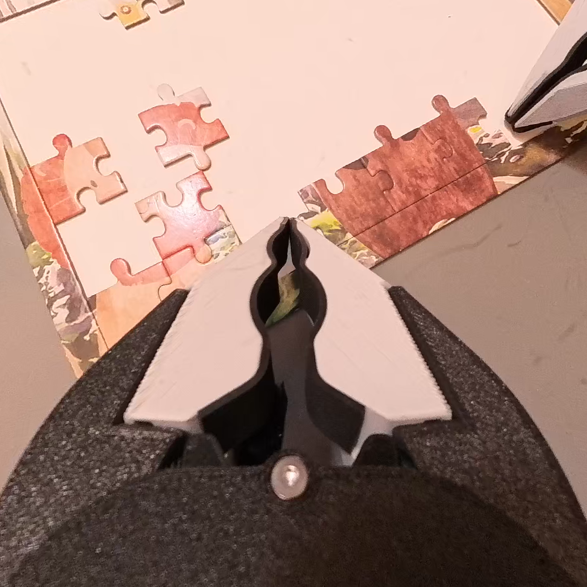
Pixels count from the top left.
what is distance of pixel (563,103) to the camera Pixel (563,103) sits about 138 mm away.
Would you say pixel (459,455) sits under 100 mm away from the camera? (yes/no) yes
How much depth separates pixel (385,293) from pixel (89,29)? Around 68 mm deeper.
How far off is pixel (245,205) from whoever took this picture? Depth: 154 mm.
